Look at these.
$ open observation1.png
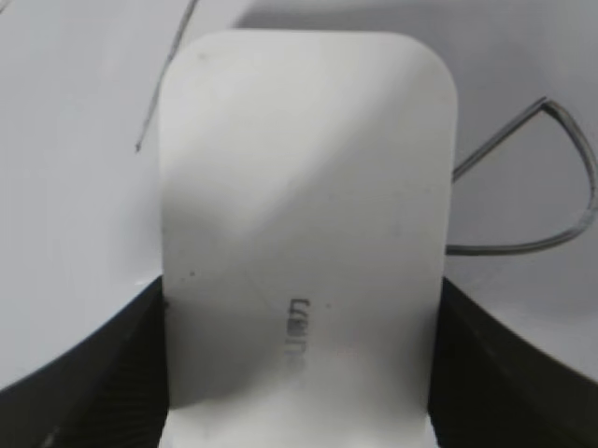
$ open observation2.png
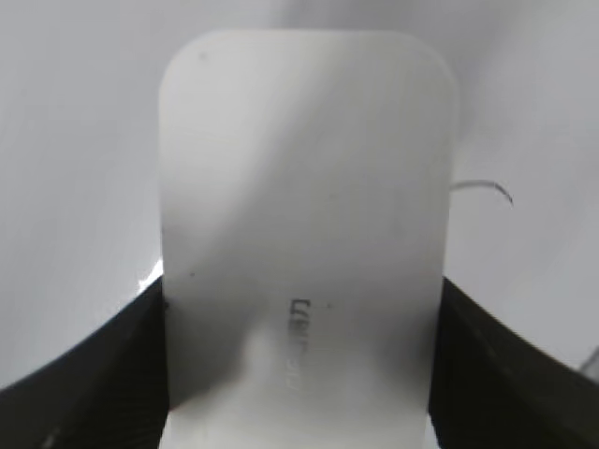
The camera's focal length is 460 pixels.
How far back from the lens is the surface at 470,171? about 9.9 inches
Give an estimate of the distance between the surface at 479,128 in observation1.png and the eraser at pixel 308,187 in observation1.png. about 2.5 inches
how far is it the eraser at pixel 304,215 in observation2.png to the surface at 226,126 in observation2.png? about 0.9 inches
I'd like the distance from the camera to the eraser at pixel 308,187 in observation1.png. about 3.7 inches
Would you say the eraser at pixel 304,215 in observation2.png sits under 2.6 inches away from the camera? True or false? false
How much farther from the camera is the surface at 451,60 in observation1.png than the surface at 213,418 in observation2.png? 0.9 inches
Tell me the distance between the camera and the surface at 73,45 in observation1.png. about 5.1 inches
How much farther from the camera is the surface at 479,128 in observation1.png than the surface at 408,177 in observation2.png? 1.5 inches
